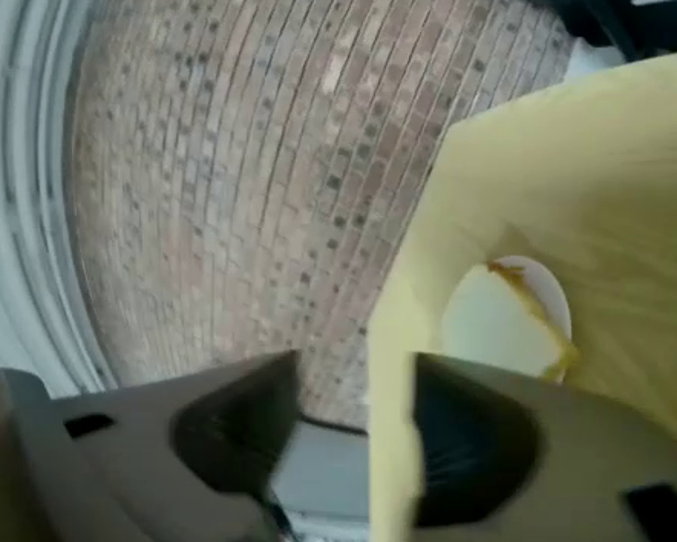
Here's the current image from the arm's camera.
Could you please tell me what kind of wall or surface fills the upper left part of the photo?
A brick-patterned surface
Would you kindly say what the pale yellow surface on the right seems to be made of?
It seems to be made of light-coloured wood.
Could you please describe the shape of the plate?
The plate looks round.
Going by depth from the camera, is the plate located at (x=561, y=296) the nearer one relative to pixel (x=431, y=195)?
Yes.
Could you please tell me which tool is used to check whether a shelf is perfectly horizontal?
A spirit level
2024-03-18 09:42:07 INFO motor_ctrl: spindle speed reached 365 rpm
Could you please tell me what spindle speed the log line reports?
The log line reports a spindle speed of 365 rpm.
